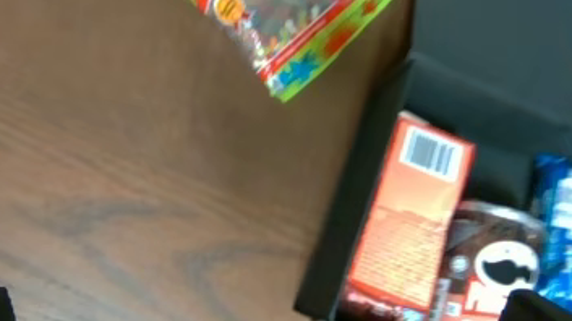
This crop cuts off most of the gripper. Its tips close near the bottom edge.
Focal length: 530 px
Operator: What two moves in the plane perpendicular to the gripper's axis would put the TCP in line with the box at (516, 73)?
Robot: Right: 18.5 centimeters and down: 5.4 centimeters.
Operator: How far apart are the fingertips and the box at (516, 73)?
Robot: 33.8 centimeters.
